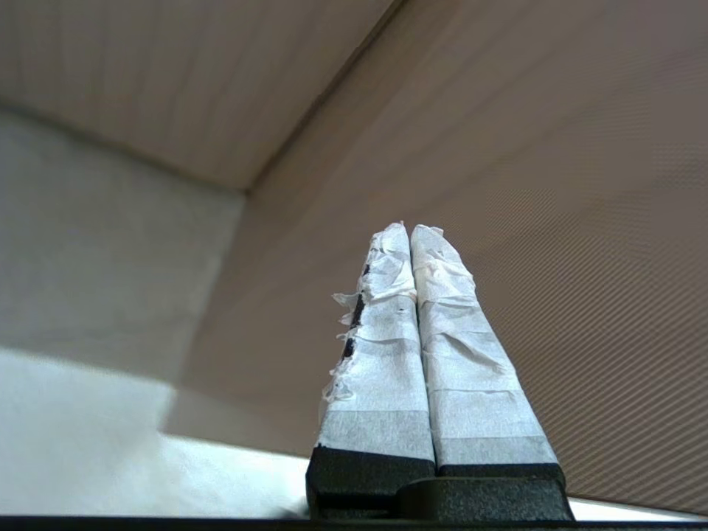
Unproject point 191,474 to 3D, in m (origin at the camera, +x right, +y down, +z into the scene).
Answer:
(-0.247, 0.317, 0.725)

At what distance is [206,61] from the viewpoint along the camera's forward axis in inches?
22.08

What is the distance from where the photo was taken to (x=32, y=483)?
62.8 centimetres

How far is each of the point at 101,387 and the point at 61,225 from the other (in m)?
0.25

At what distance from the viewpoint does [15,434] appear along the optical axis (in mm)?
634

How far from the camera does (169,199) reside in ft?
2.72

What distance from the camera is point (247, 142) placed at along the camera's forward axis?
2.285 feet

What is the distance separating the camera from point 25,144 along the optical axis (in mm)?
738

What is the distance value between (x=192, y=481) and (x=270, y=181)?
0.47 m

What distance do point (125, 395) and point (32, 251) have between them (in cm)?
24.9

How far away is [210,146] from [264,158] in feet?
0.26

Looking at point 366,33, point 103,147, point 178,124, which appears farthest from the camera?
point 103,147

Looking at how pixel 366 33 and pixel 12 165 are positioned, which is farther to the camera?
pixel 12 165

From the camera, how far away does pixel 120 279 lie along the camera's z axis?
75.4cm

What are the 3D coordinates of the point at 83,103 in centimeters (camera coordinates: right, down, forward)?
(-37.1, -22.2, 66.6)

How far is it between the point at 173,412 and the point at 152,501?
0.12 metres

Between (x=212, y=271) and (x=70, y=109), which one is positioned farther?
(x=212, y=271)

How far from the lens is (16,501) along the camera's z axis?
24.19 inches

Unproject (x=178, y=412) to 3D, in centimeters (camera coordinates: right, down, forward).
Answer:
(-27.0, 22.7, 74.1)

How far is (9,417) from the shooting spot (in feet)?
2.09

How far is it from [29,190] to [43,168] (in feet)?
0.14

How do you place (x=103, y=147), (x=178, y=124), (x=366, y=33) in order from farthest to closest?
(x=103, y=147), (x=178, y=124), (x=366, y=33)

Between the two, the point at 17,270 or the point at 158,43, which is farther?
the point at 17,270
